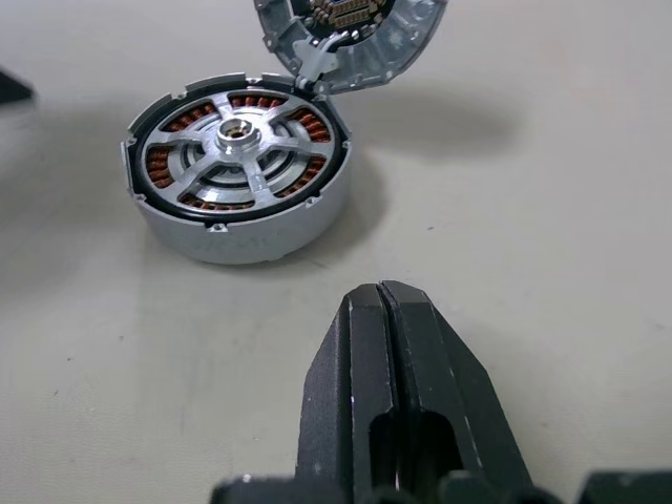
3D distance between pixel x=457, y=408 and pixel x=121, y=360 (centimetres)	11
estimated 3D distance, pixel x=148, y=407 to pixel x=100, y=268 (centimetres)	6
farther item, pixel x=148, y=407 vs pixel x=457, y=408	pixel x=148, y=407
